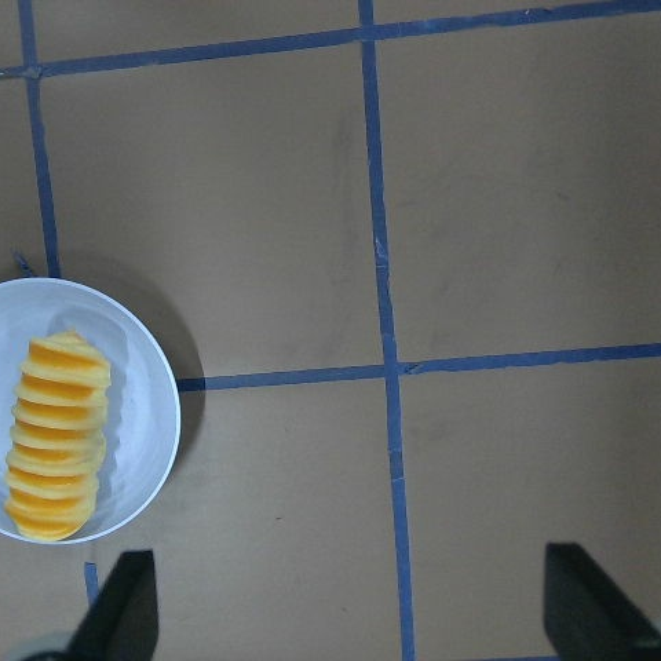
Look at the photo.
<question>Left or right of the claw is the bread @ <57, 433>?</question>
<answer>Left.</answer>
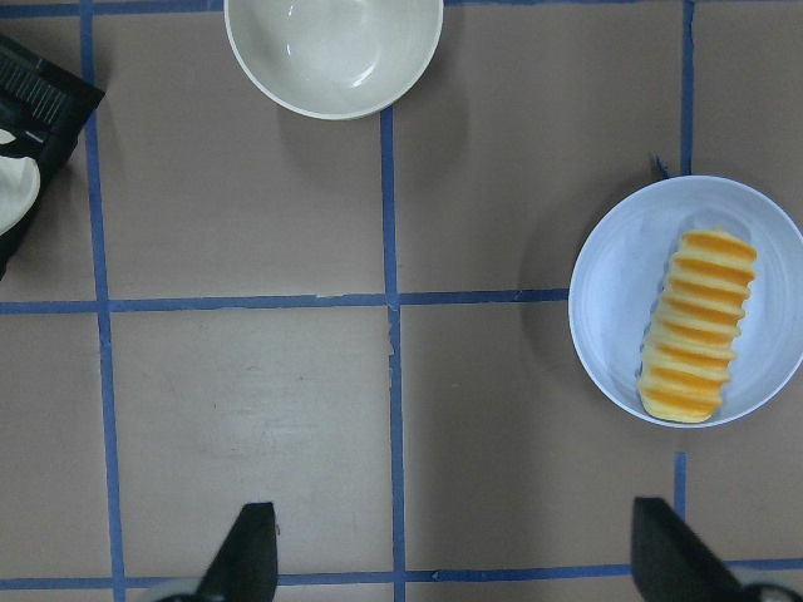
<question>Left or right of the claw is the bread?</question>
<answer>Right.</answer>
